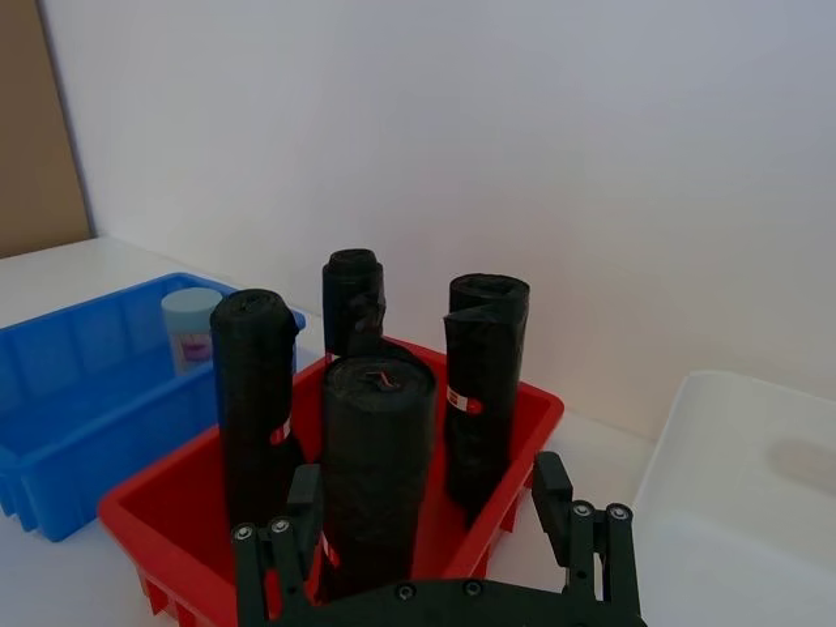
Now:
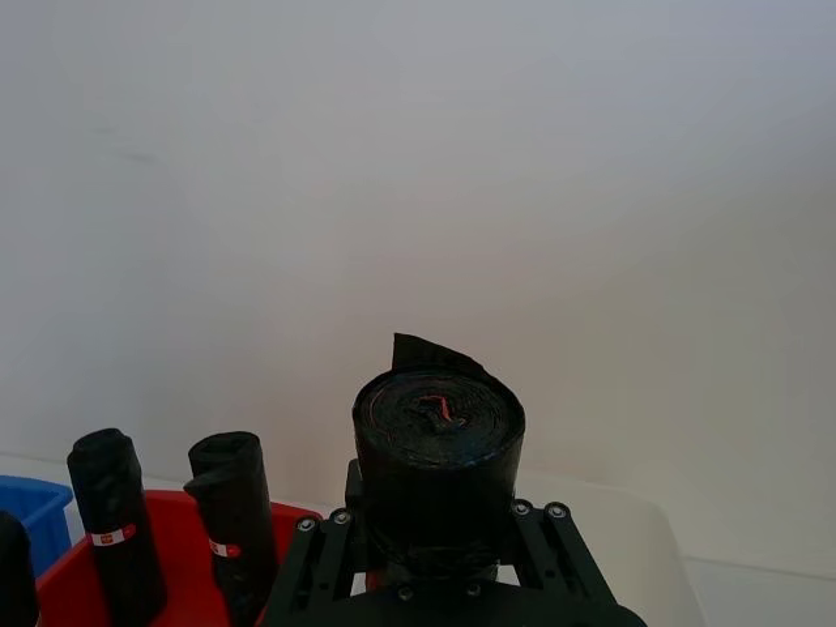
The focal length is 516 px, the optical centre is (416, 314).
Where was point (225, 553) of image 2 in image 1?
[464, 407]
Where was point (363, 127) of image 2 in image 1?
out of view
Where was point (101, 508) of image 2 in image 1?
[349, 326]
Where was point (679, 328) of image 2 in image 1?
out of view
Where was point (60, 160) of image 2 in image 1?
out of view
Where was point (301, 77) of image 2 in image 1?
out of view
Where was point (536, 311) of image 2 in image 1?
out of view
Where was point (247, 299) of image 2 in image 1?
[509, 149]
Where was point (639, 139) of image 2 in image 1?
out of view
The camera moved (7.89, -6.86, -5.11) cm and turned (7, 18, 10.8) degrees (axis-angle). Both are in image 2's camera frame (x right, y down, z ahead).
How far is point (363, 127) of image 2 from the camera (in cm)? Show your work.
Same point in image 1: out of view, so can't triangulate
Depth ≈ 41.3 cm
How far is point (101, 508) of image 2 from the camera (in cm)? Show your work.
Same point in image 1: (349, 326)
Lens distortion: small
Corrected for the turn = (349, 326) rotated by (-7, -18, -10.8) degrees = (180, 424)
Shift in y = 424 − 508 = -84 px
Pixels from centre = 424 − 314 = 110 px
Depth = (focal length × move down − pixels from centre × move ahead) ÷ shift = (516 × (-6.86) − 110 × (-5.11)) ÷ (-84) = (-3539.76 − (-562.1)) ÷ (-84) = -2977.66 ÷ (-84) = 35.4 cm
